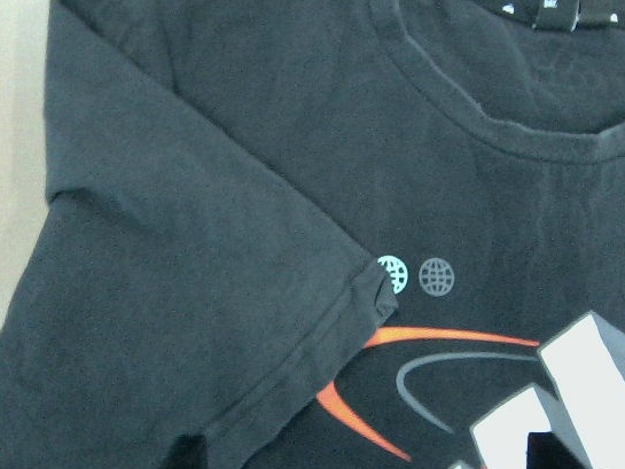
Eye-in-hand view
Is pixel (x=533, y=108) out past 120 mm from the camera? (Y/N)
Y.
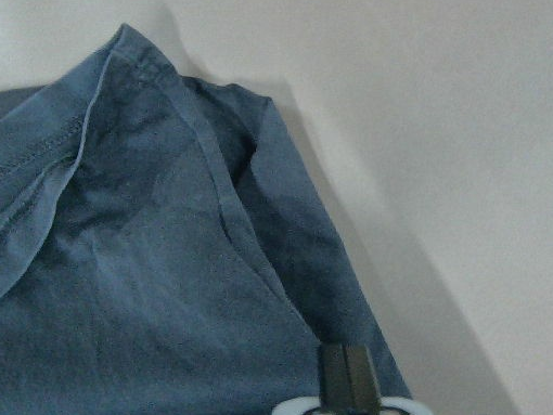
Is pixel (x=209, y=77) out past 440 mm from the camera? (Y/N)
N.
